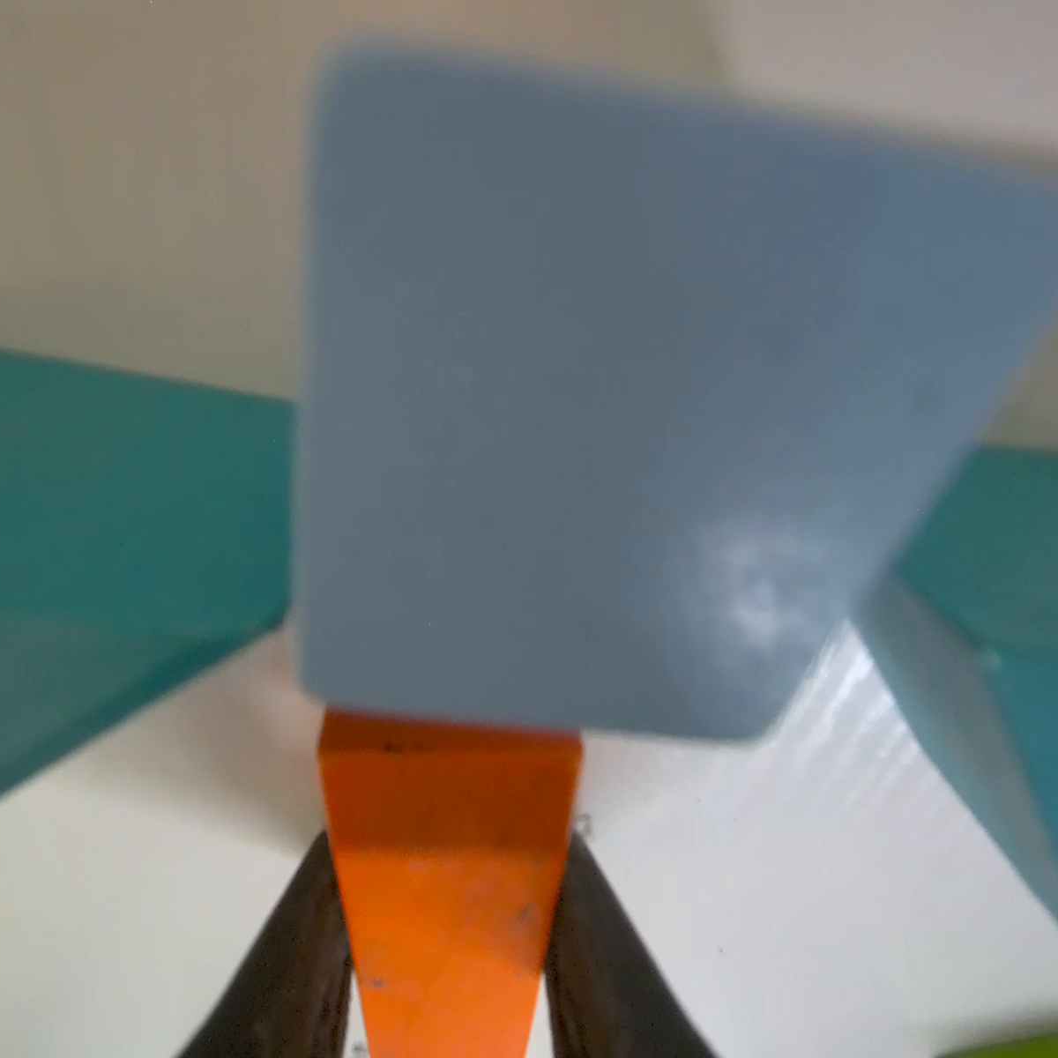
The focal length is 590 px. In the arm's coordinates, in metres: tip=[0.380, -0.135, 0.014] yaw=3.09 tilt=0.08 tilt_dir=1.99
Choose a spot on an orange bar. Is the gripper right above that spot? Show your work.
Orange bar: pixel (430, 949)
Going straight down, the gripper lands at: (449, 860)
Gap right in the image ≈ -0.003 m
Gap up in the image ≈ 0.004 m
Image right, in the arm's axes = (cos(yaw), sin(yaw)) = (cos(3.09), sin(3.09)) = (-0.999, 0.052)
Image up, in the arm's axes = (-sin(yaw), cos(yaw)) = (-0.052, -0.999)
Move = gap right · image right + gap up · image up = -0.003 · (-0.999, 0.052) + 0.004 · (-0.052, -0.999) = (0.003, -0.004) m
New position = tip + move = (0.380, -0.135) + (0.003, -0.004) = (0.383, -0.139) m
Length of the move = √(0.003² + (-0.004)²) = 0.005 m
Lined up (within 0.02 m)? 0.005 < 0.02, so yes
